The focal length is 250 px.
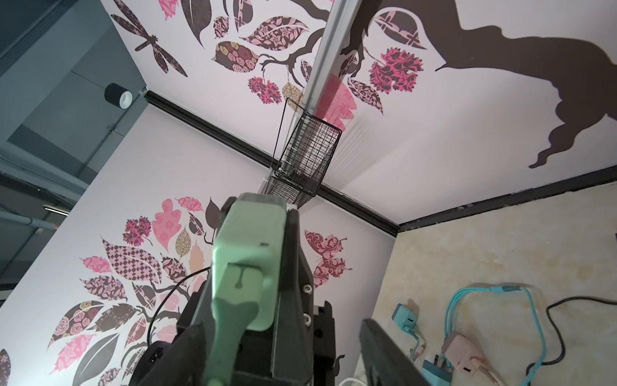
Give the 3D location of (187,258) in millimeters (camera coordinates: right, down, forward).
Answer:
(-372, 188, 740)

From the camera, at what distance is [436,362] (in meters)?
0.481

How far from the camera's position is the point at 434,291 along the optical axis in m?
0.579

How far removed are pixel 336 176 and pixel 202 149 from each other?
1.507 feet

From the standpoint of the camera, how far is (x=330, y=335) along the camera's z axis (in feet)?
0.579

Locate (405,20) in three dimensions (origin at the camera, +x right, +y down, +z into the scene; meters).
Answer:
(0.130, -0.220, 0.360)

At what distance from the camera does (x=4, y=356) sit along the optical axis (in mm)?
580

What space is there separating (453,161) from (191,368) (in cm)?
58.1

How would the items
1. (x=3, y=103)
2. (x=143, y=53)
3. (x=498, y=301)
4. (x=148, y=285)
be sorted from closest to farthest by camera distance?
(x=498, y=301)
(x=143, y=53)
(x=148, y=285)
(x=3, y=103)

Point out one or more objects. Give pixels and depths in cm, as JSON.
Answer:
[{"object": "plug", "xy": [250, 257], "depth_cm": 9.1}]

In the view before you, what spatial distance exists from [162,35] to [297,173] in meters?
0.498

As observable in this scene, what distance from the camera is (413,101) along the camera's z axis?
0.465 m

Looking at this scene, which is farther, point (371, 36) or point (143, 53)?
point (143, 53)

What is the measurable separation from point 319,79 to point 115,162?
72.3cm

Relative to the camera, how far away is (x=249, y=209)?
11.1 cm

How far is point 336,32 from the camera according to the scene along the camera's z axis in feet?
1.180

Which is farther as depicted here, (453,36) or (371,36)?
(371,36)

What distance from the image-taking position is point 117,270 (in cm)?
68.9
